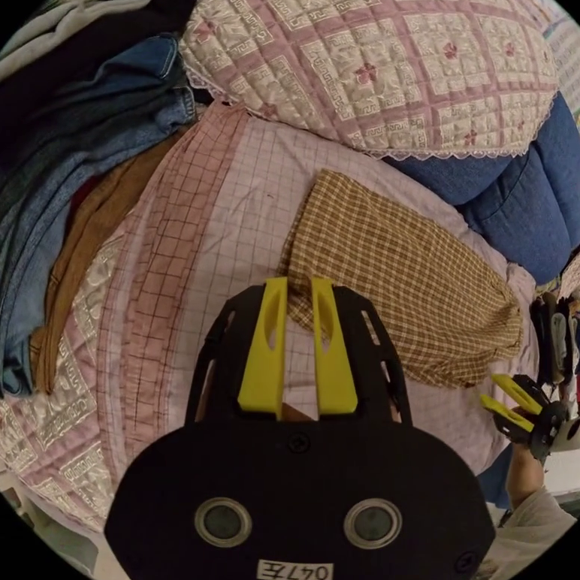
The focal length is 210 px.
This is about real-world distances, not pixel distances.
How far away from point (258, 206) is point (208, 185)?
3.66 inches

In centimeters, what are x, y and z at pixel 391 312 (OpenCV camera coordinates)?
(18.7, 4.3, 36.2)

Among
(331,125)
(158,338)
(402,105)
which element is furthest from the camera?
(331,125)

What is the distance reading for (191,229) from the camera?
0.953 feet

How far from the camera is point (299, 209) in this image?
363 millimetres

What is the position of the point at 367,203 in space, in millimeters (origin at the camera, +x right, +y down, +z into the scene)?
(162, -179, 403)

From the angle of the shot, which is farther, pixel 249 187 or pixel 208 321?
pixel 249 187

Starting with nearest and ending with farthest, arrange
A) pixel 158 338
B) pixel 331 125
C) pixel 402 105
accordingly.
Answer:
pixel 158 338 → pixel 402 105 → pixel 331 125

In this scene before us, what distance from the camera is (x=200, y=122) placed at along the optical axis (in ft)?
1.033

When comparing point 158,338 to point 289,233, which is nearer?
point 158,338

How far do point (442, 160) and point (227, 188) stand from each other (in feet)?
1.806

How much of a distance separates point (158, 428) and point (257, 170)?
0.435 metres

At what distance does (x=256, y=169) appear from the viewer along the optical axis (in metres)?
0.357

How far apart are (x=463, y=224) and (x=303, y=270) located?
75.9 cm

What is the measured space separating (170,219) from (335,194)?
0.300 m

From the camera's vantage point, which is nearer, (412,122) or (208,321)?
(208,321)

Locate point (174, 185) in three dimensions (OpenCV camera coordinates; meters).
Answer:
(-0.190, -0.168, 0.293)

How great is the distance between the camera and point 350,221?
0.385m

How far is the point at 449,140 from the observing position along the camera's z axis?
0.348 metres

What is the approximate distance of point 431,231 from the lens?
44.0 cm

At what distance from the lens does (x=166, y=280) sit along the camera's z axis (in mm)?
261

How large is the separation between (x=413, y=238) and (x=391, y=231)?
0.076 m

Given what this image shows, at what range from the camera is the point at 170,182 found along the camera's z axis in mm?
291
